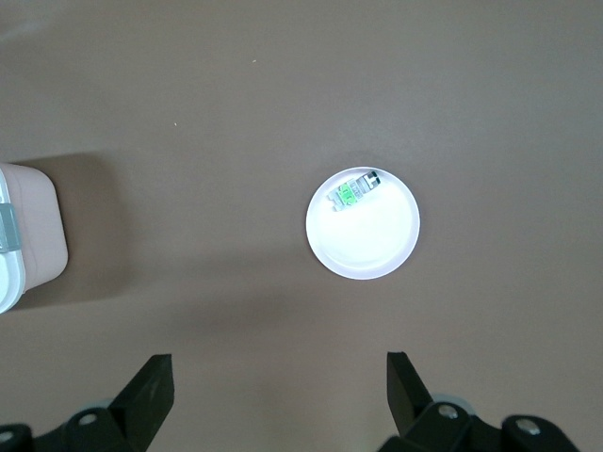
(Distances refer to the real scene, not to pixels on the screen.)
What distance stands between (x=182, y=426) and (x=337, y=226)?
0.464 metres

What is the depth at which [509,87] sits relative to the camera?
0.577 metres

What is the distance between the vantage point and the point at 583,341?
611 millimetres

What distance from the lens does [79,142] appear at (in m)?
0.621

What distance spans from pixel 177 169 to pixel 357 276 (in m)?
0.353

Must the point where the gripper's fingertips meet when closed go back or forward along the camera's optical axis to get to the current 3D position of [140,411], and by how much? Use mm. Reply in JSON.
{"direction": "back", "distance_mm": 44}

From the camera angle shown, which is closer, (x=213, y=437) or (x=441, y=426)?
(x=441, y=426)

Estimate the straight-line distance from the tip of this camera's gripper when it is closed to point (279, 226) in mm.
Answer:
460

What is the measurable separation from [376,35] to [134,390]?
61.1 centimetres

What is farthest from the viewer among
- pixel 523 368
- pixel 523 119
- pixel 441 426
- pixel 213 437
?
pixel 213 437

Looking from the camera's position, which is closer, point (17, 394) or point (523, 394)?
point (523, 394)

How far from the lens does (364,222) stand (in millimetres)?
608

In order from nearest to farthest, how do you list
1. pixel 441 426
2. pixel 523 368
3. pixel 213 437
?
1. pixel 441 426
2. pixel 523 368
3. pixel 213 437

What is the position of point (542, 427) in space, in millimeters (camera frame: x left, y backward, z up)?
(-62, -94, -52)

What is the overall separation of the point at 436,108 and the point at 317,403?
1.785 ft

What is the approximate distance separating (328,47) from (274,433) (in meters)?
0.675

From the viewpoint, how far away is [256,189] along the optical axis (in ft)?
2.016

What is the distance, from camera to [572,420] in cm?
62.5

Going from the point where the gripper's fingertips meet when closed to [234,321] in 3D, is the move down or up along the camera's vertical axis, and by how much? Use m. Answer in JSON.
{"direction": "down", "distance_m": 0.106}

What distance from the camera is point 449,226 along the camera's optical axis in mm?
604

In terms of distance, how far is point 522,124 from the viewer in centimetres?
58.2

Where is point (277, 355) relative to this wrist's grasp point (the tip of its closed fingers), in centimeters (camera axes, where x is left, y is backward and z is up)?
(3.5, -47.7, -16.6)

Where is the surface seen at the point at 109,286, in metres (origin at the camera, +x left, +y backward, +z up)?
(0.345, -0.644, -0.106)

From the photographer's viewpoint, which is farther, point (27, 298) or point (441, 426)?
point (27, 298)

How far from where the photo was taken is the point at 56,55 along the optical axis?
60.9 cm

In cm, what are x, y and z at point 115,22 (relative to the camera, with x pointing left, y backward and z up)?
(31.2, -59.9, 34.1)

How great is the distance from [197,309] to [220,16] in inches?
19.43
